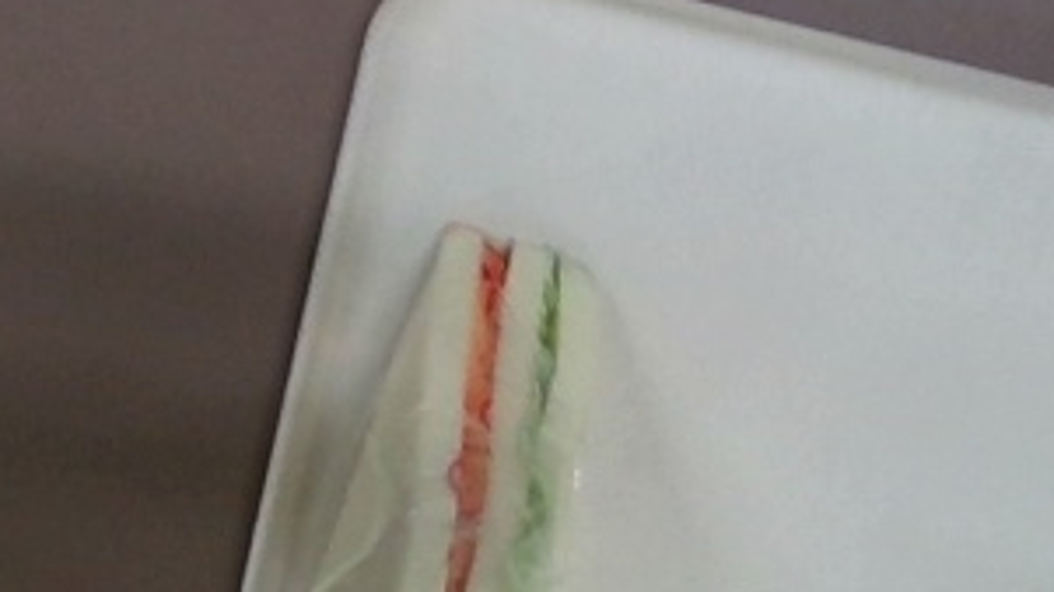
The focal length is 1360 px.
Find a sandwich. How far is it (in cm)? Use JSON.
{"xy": [495, 492], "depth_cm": 41.4}
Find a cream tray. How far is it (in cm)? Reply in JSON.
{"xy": [1024, 373], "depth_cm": 41.5}
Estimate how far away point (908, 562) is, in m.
0.422
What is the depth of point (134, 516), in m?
0.434
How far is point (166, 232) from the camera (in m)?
0.424
